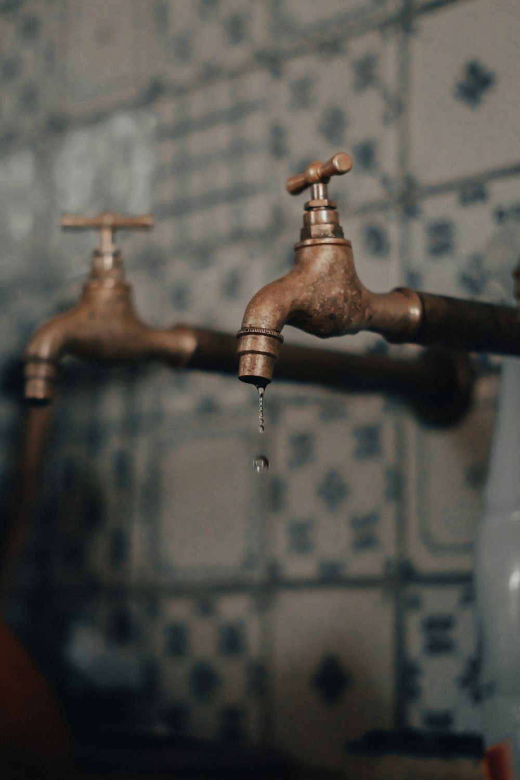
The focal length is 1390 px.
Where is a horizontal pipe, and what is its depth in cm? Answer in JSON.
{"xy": [359, 373], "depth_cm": 96.2}
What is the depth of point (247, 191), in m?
1.190
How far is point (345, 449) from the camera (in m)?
1.090
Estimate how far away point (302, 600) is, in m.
1.092
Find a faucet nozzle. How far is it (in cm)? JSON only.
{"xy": [258, 354], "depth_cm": 75.7}
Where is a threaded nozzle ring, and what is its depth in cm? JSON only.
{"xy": [259, 332], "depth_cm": 75.9}
